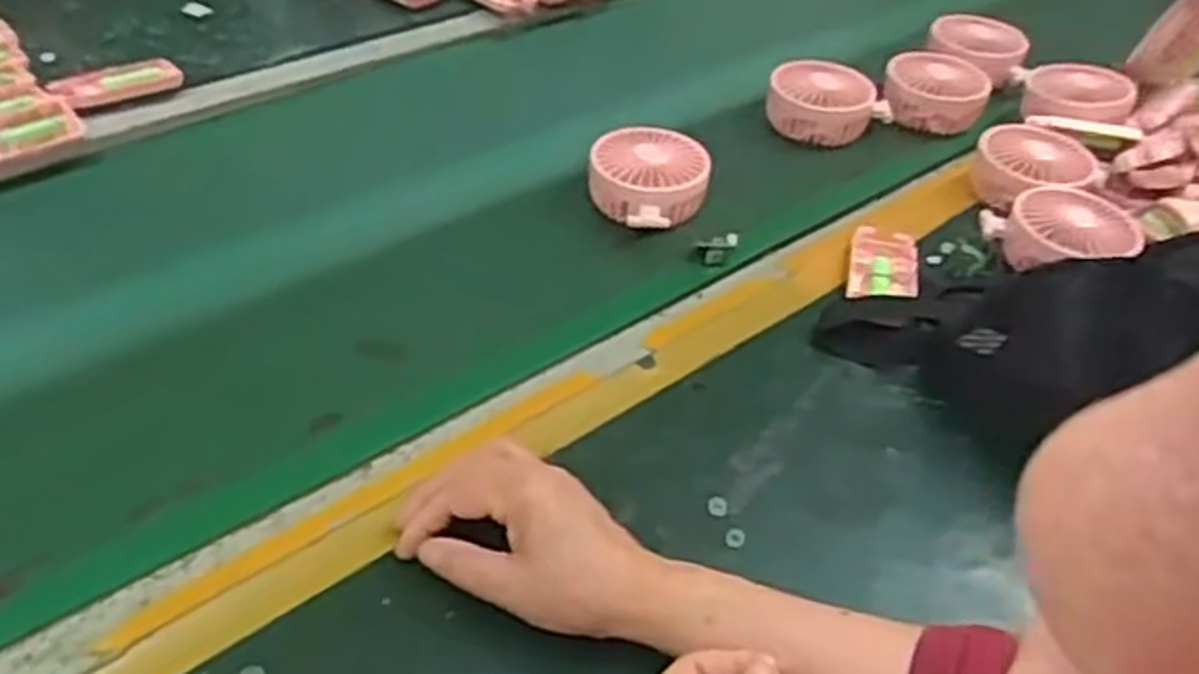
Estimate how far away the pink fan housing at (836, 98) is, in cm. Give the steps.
Edges: (765, 106), (888, 106)
Physical size ~ 10.6 cm
Apparent size = 888 - 765 = 123 px
Focal length ~ 1070 px
Distance from the camera = focal length * physical size / apparent size = 1070 * 10.6 / 123 = 92.2 cm
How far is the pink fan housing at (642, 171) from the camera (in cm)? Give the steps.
Edges: (587, 175), (711, 175)
Physical size ~ 9.3 cm
Apparent size = 711 - 587 = 124 px
Distance from the camera = focal length * physical size / apparent size = 1070 * 9.3 / 124 = 80.2 cm
